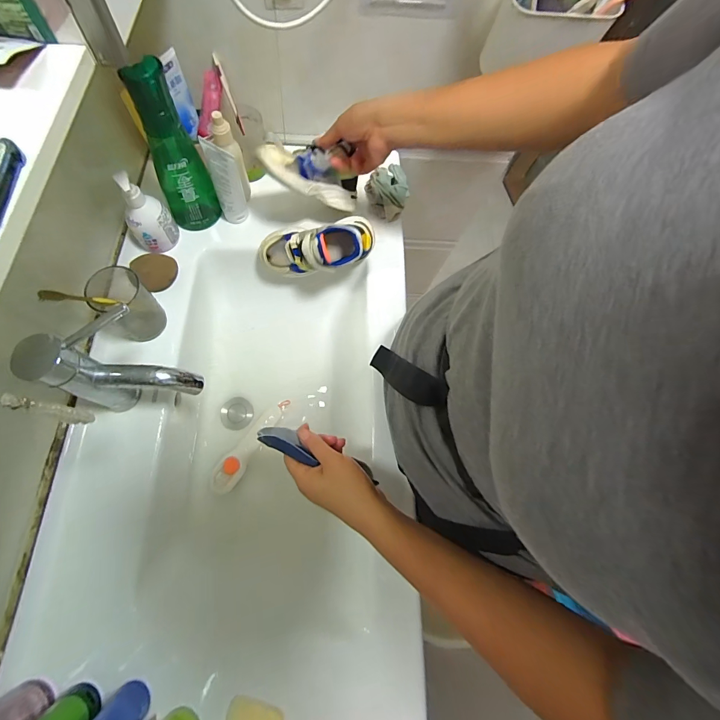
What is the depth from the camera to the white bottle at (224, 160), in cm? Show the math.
Edge pixels: (211, 114), (246, 218)
Physical size across the line of sight: about 18.0 cm
Size in pixels = sqrt((246 - 211)^2 + (218 - 114)^2) = 110 px
Focal length: about 350 px
Distance from the camera = focal length * physical size / size in pixels = 350 * 18.0 / 110 = 57.3 cm
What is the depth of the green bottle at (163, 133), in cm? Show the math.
Edge pixels: (139, 60), (203, 230)
Physical size across the line of sight: about 27.0 cm
Size in pixels = sqrt((203 - 139)^2 + (230 - 60)^2) = 182 px
Distance from the camera = focal length * physical size / size in pixels = 350 * 27.0 / 182 = 51.9 cm
